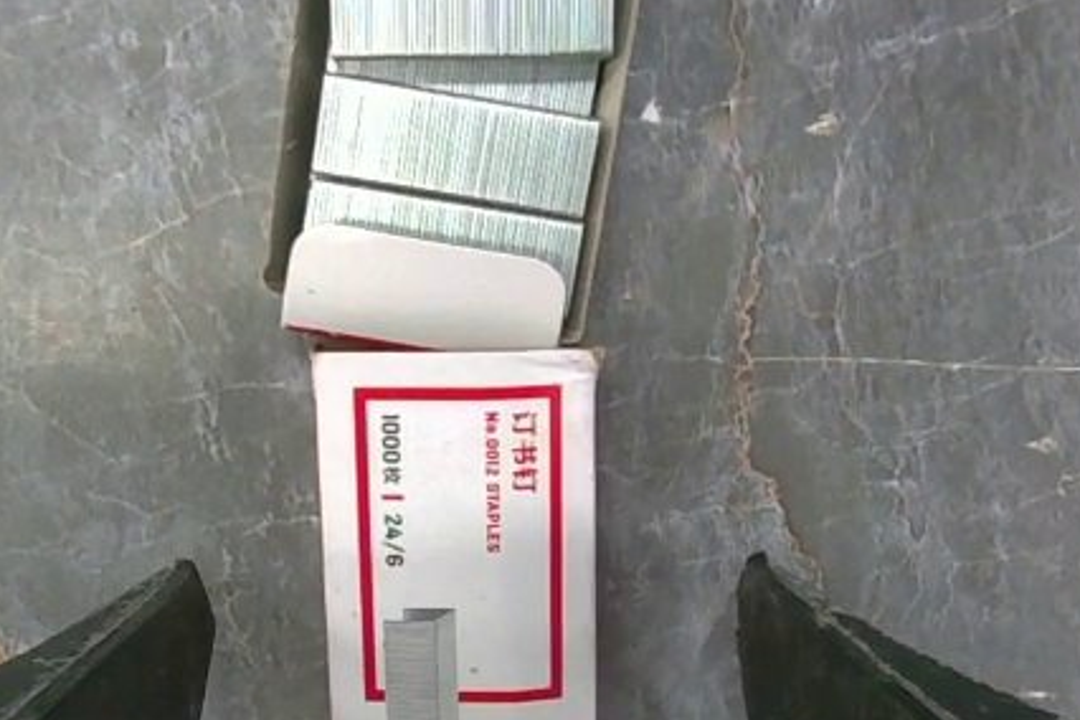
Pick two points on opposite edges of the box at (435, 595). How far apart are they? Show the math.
Real span ≈ 3.6 cm
Edges: (325, 595), (594, 595)
Apparent span = 594 - 325 = 269 px
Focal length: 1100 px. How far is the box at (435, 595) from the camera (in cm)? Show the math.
Depth = focal length · real span / apparent span = 1100 · 3.6 / 269 = 14.7 cm
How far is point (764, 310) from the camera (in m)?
0.156
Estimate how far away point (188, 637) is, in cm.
13.8
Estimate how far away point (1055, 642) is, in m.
0.168
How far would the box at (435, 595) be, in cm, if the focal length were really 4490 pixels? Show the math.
Depth = focal length · real span / apparent span = 4490 · 3.6 / 269 = 60.1 cm
